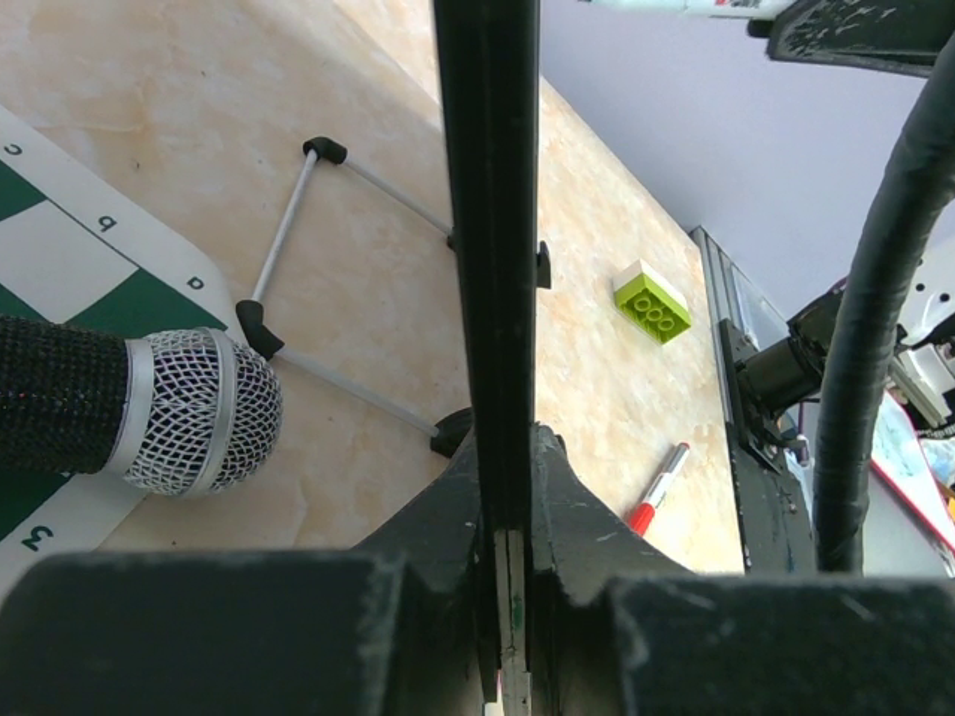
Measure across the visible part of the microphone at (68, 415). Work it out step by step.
True span ≈ 3.7 cm
Edges: (63, 471), (77, 329)
Span in pixels = √((77 − 63)² + (471 − 329)²) = 143 px
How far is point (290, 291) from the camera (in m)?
0.288
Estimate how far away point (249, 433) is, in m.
0.186
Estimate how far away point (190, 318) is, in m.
0.242
